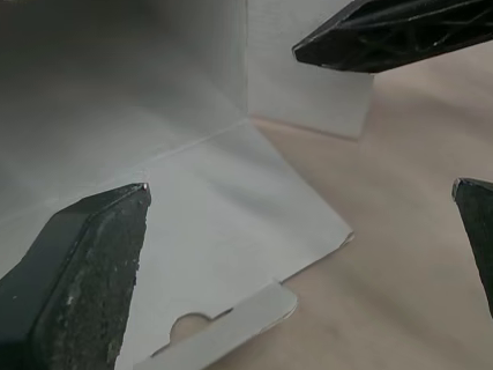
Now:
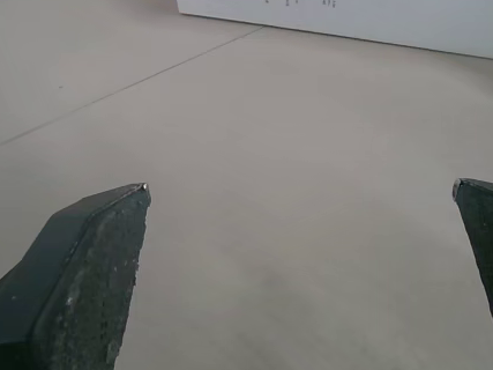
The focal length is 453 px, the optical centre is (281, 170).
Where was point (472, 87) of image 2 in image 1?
hidden
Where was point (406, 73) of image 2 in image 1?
hidden
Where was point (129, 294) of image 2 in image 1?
on the gripper
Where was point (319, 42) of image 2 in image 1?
hidden
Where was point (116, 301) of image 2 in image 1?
on the gripper
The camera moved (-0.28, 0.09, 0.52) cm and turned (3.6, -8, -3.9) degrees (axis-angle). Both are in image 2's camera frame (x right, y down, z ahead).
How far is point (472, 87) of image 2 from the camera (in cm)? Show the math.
In image 1: hidden, so can't triangulate
Estimated depth ≈ 28.6 cm
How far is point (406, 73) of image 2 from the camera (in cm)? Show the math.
In image 1: hidden, so can't triangulate
Estimated depth ≈ 29.5 cm
